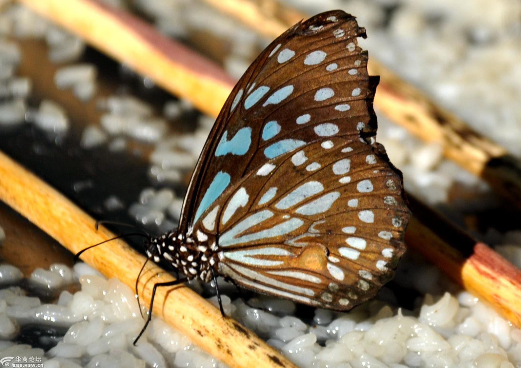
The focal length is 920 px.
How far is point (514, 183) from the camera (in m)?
0.203
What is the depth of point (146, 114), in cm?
22.0
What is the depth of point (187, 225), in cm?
16.4
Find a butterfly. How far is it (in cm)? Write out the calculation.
Position in the image: (294, 177)
Endpoints: (271, 294), (336, 10)
Apparent size = √((336 − 271)² + (294 − 10)²) = 291 px
Actual size ≈ 5.0 cm
Depth = focal length × actual size ÷ apparent size = 920 × 5.0 ÷ 291 = 15.8 cm
